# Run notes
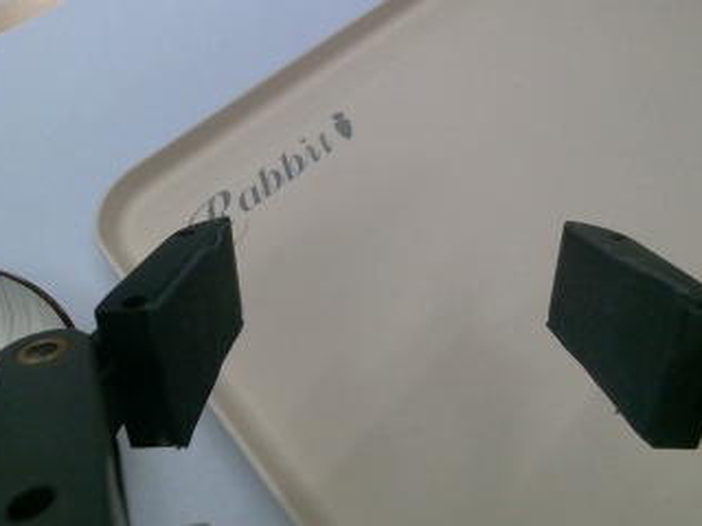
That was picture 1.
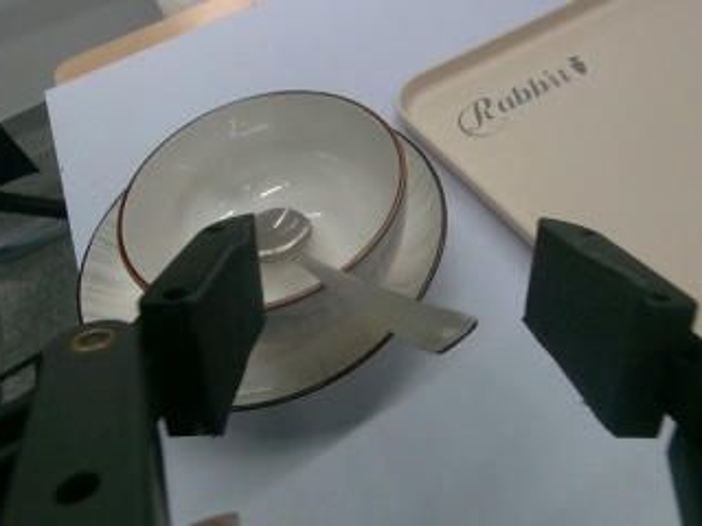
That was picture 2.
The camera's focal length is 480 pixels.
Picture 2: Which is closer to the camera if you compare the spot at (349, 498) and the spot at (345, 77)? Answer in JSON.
{"value": "spot at (349, 498)"}
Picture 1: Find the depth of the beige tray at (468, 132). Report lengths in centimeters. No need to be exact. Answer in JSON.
{"value_cm": 23}
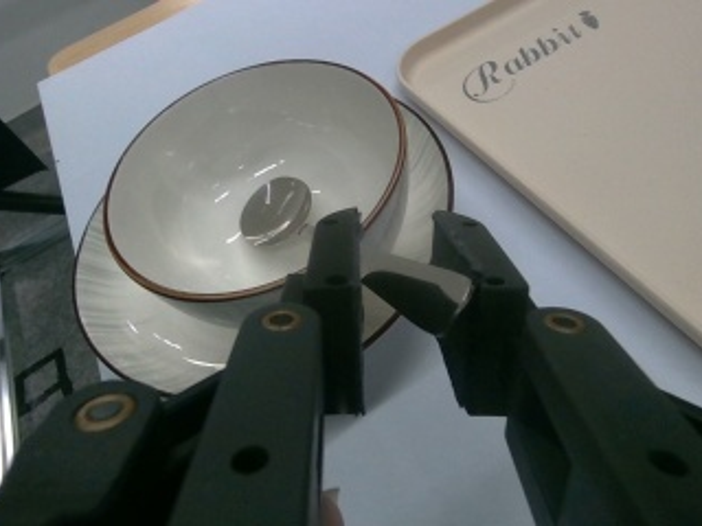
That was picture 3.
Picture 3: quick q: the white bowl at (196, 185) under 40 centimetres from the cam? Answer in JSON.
{"value": true}
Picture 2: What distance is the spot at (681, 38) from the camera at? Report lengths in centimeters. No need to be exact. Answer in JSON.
{"value_cm": 31}
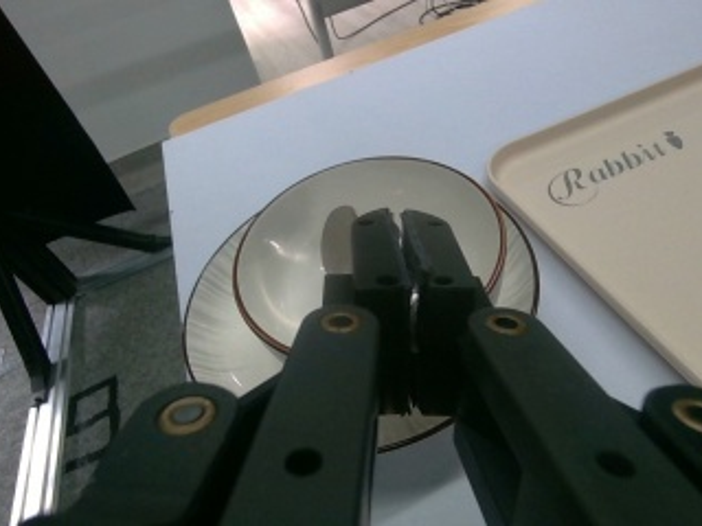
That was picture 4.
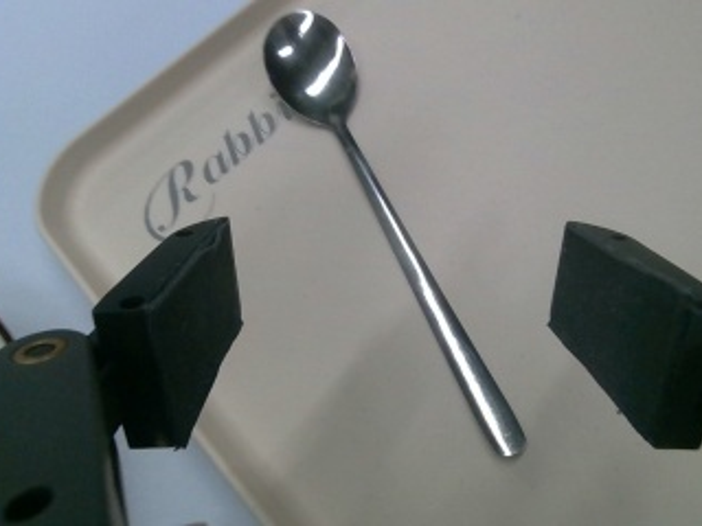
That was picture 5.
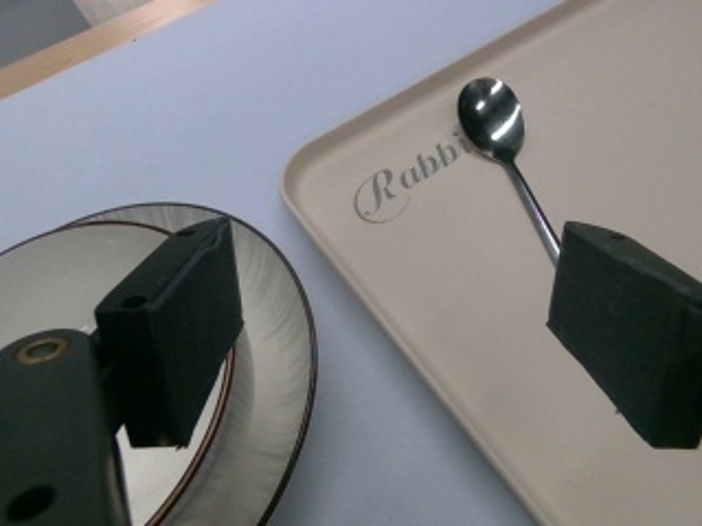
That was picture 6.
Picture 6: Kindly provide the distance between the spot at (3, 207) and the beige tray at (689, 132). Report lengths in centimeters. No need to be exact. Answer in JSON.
{"value_cm": 40}
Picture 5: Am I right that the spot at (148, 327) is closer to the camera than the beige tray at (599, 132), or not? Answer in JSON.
{"value": true}
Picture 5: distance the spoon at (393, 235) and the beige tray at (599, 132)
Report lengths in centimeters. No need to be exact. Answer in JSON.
{"value_cm": 9}
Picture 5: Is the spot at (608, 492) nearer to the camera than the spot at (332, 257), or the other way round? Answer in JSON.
{"value": "spot at (608, 492)"}
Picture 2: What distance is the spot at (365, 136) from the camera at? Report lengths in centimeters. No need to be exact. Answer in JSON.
{"value_cm": 20}
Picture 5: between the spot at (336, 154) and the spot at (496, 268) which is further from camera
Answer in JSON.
{"value": "spot at (336, 154)"}
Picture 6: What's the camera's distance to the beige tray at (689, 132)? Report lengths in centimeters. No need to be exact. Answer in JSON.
{"value_cm": 25}
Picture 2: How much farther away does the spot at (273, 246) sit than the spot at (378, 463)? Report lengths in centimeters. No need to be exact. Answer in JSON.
{"value_cm": 4}
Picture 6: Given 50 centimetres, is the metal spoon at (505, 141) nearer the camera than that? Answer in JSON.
{"value": true}
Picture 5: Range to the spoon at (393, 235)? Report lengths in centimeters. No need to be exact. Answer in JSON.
{"value_cm": 17}
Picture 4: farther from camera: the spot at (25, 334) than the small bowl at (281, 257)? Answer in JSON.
{"value": true}
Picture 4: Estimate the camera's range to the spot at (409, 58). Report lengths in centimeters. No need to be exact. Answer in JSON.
{"value_cm": 48}
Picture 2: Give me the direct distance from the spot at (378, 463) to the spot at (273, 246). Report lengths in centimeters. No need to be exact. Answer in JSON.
{"value_cm": 11}
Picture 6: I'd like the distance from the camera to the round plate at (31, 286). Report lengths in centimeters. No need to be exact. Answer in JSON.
{"value_cm": 17}
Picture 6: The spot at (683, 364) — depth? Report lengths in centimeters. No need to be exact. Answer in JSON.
{"value_cm": 7}
